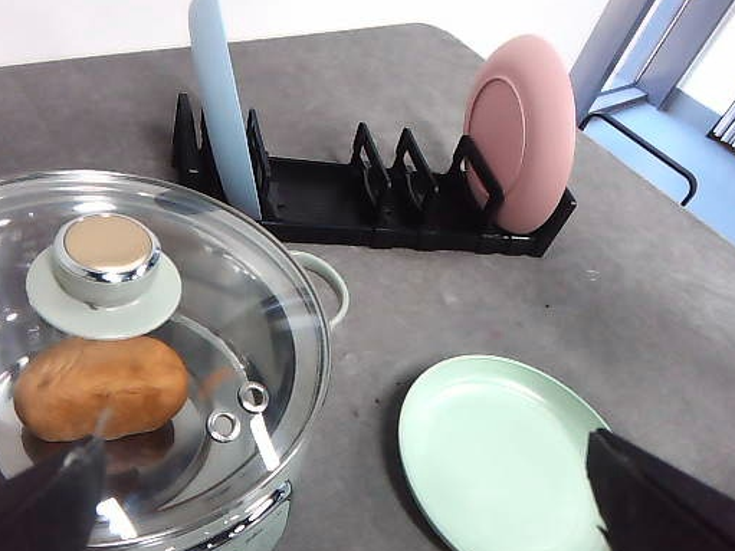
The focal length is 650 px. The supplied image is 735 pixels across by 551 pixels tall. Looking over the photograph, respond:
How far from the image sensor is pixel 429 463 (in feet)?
1.653

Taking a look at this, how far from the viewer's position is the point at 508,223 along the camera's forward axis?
0.694 meters

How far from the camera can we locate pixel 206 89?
0.504 meters

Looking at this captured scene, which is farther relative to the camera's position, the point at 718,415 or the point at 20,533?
the point at 718,415

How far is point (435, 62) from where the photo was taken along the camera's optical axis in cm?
105.2

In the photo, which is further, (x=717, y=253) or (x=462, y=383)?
(x=717, y=253)

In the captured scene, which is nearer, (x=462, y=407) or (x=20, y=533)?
(x=20, y=533)

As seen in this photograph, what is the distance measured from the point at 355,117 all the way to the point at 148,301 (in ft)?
1.936

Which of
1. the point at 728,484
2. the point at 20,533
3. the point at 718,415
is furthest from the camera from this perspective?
the point at 718,415

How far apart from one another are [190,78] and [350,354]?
0.439 metres

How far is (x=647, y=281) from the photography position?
0.785 metres

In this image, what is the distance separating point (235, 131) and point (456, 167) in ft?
1.073

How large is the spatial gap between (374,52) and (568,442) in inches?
26.89

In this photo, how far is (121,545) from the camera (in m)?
0.271

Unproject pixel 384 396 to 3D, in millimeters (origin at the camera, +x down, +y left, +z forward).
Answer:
(101, -14, 544)

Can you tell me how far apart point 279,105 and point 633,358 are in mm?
506

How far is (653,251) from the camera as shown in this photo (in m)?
0.839

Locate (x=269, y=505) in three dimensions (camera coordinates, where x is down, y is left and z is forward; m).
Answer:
(0.114, 0.049, 0.321)

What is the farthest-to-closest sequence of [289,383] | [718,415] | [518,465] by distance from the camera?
[718,415] > [518,465] > [289,383]

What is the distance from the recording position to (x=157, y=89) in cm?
76.3

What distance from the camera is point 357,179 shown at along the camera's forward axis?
719 mm

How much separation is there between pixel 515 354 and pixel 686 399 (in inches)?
7.17

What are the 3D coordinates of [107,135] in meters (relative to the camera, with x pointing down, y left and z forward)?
(-0.144, 0.268, 0.674)
